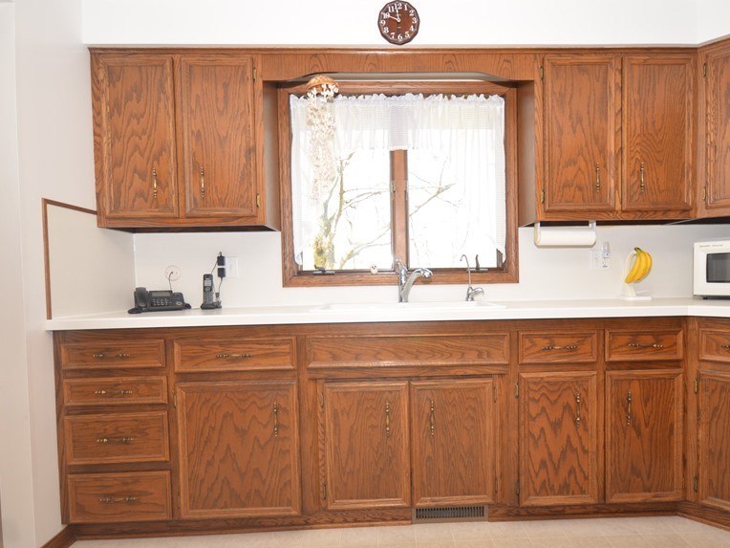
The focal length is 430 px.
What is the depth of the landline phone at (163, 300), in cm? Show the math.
Edge pixels: (128, 310), (190, 306)
Physical span across the line of sight ~ 30.6 cm
Span in the image = sqrt((190 - 128)**2 + (310 - 306)**2) = 62 px
Distance = focal length * physical span / span in the image = 430 * 30.6 / 62 = 212.2 cm
